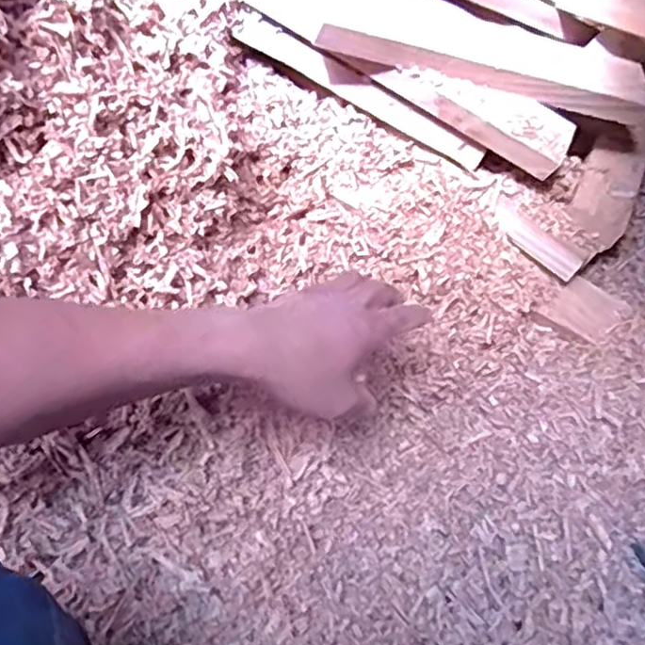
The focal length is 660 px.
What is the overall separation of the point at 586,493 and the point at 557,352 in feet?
0.53

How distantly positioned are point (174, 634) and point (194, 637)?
0.01m

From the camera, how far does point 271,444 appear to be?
0.56 meters

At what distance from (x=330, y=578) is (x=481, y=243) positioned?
1.200 feet

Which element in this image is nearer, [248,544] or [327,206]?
[248,544]

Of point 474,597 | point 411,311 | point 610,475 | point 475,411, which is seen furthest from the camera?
point 475,411

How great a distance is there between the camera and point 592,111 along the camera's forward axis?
67.5cm

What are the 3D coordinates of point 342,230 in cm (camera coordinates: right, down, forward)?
(2.0, -9.4, 66.7)

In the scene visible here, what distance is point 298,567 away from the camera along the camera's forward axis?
0.54 metres

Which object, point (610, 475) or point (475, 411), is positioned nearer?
point (610, 475)

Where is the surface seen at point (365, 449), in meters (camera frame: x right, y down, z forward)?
(0.040, 0.118, 0.615)

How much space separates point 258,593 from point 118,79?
0.43 metres

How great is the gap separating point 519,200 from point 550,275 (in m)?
0.09

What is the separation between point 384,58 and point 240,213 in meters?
0.20

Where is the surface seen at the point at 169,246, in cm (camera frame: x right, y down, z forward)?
(-12.9, -6.5, 54.9)

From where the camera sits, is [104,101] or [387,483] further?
[387,483]

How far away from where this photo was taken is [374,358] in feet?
2.09

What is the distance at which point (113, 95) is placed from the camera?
519 millimetres

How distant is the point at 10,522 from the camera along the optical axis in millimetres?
490

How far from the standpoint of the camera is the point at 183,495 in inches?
20.58

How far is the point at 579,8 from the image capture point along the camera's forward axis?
758mm

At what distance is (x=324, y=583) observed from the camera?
1.788 ft

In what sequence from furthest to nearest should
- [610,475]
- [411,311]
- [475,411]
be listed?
[475,411] > [610,475] > [411,311]
